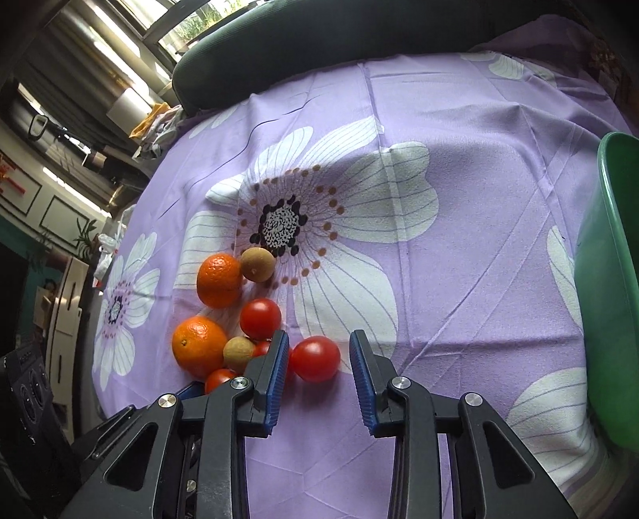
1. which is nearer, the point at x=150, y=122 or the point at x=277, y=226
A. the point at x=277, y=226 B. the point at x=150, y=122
A
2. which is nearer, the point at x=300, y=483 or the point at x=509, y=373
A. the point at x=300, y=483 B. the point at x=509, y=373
B
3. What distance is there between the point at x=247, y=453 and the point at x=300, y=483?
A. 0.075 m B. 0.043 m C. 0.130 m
B
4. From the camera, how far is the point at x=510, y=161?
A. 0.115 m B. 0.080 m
A
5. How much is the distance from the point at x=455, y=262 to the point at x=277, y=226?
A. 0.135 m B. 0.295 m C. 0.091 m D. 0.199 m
A
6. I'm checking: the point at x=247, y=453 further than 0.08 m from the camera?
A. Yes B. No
A
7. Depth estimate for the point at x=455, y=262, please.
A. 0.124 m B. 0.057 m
A
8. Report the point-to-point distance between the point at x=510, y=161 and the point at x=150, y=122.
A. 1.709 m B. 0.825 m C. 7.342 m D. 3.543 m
B
